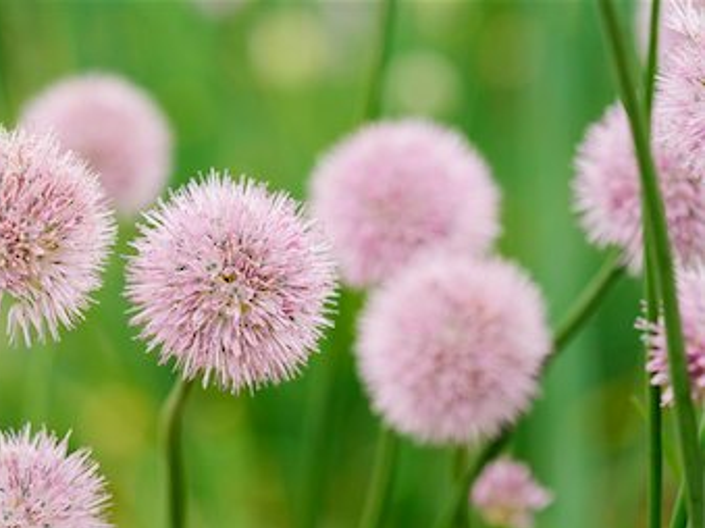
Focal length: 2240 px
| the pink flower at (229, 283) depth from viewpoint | 42.1 centimeters |
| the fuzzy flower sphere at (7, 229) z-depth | 41.7 centimeters |
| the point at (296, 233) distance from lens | 42.6 centimeters |
